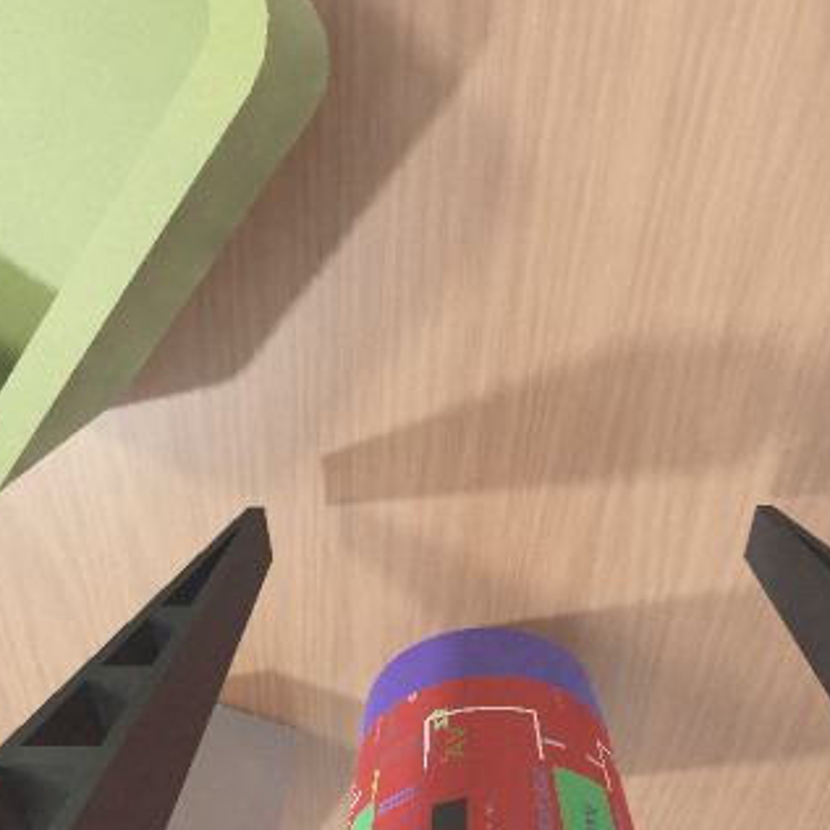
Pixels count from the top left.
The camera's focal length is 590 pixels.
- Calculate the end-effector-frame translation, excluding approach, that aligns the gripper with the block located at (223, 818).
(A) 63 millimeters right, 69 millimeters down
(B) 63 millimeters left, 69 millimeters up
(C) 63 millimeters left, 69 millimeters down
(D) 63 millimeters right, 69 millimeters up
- (C) 63 millimeters left, 69 millimeters down
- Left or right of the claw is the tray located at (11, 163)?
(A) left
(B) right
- (A) left
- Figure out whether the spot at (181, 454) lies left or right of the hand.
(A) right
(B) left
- (B) left
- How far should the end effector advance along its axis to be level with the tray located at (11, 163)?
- 13 millimeters
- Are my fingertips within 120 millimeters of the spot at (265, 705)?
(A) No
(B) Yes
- (B) Yes
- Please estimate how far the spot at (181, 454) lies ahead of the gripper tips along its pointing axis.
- 15 millimeters
